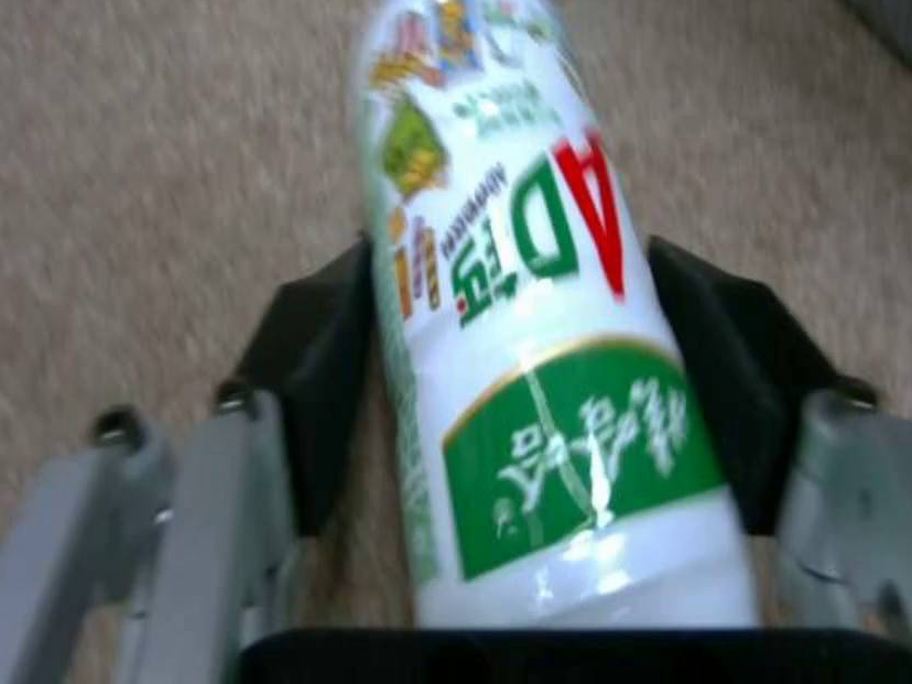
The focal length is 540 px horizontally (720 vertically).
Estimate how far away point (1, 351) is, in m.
0.12
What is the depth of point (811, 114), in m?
0.18
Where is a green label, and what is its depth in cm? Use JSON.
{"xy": [590, 440], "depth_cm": 7.8}
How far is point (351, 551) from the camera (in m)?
0.12
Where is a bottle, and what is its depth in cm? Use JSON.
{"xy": [568, 500], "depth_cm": 7.5}
